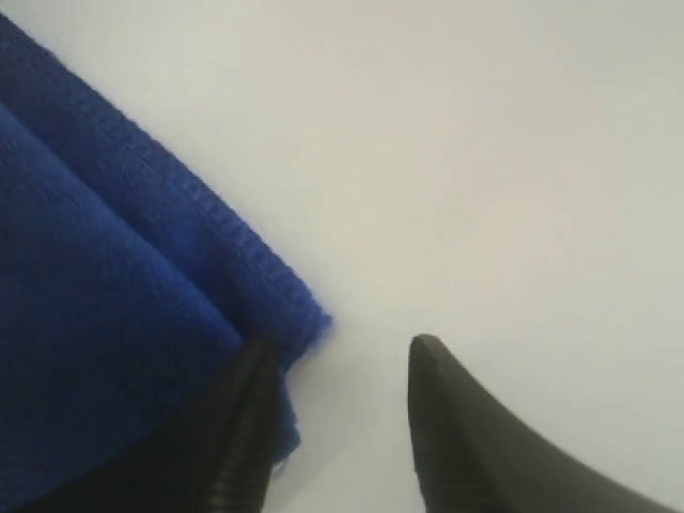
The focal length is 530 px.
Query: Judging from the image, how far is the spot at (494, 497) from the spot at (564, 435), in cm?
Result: 9.5 centimetres
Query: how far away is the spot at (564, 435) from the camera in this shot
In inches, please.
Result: 5.6 inches
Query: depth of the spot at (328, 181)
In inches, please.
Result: 6.0 inches
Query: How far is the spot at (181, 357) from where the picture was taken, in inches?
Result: 5.5 inches
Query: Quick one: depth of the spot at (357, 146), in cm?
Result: 15.1 centimetres
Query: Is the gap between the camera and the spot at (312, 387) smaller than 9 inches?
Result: yep
